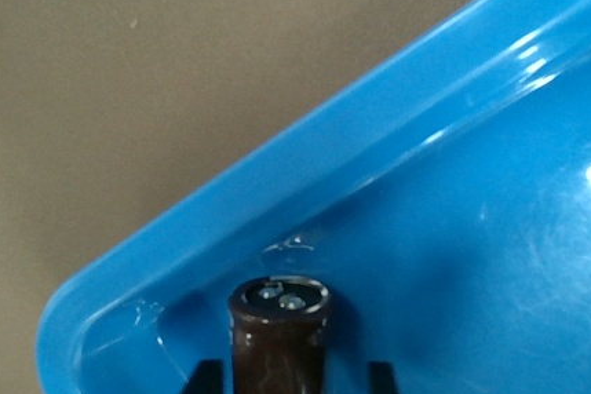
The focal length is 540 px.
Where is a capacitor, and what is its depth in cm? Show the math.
Position in the image: (278, 387)
Edges: (233, 393), (324, 393)
Span in pixels = 324 - 233 = 91 px
True span: about 2.5 cm
Distance from the camera = focal length * true span / span in pixels = 540 * 2.5 / 91 = 14.8 cm
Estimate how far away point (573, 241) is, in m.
0.142
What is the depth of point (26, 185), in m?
0.177
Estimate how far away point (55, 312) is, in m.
0.149
